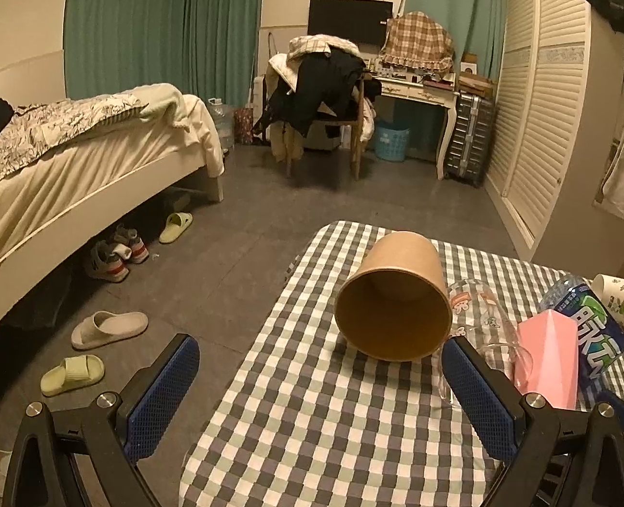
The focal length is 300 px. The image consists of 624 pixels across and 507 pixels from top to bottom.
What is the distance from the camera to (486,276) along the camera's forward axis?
1.075 ft

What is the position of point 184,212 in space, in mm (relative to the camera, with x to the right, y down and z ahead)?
(-692, -221, 1498)

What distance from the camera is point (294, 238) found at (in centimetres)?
134.9

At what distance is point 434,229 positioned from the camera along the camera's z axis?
4.882ft

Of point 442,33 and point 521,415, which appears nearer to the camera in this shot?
point 521,415

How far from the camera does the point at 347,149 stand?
2451 millimetres

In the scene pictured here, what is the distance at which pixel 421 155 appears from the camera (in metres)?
2.404

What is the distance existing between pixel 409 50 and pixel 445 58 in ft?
1.011

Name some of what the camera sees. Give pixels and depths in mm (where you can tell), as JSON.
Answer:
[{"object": "brown paper cup", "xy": [393, 296], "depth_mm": 277}, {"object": "pink cup", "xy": [547, 357], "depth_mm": 165}, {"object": "tabletop", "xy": [330, 443], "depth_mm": 170}, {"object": "clear glass cup", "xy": [480, 314]}, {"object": "white printed cup", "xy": [620, 299]}, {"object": "blue bottle", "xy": [589, 333]}]

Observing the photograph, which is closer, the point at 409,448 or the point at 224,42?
the point at 409,448

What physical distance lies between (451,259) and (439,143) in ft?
7.211

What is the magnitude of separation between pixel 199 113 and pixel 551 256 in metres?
1.793

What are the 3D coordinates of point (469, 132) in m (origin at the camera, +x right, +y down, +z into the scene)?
(1.169, -0.904, 1.854)

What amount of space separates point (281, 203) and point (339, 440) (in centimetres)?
152.4

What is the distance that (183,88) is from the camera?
287.1 cm

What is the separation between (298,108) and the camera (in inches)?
57.12

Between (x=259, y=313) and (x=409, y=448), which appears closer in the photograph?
(x=409, y=448)

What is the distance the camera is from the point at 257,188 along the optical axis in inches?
69.71
